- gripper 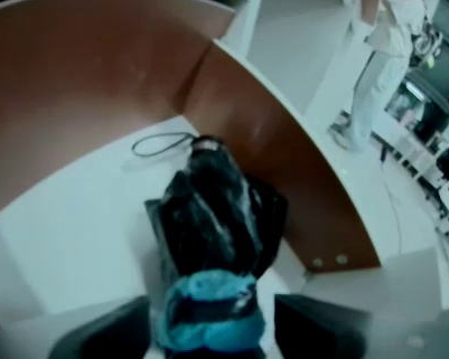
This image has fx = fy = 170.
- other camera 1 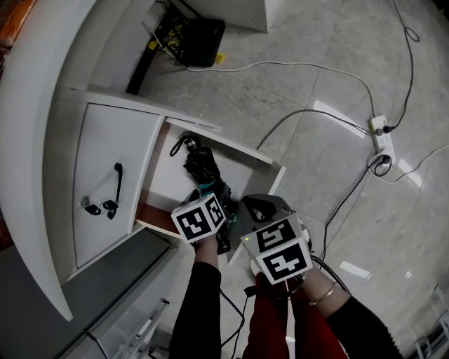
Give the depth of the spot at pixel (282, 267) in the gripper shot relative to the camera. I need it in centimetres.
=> 17.8 centimetres
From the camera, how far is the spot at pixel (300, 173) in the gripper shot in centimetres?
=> 15.1 centimetres
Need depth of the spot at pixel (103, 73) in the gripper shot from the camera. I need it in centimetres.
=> 9.2 centimetres
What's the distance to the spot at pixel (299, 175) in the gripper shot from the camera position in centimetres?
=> 15.2 centimetres
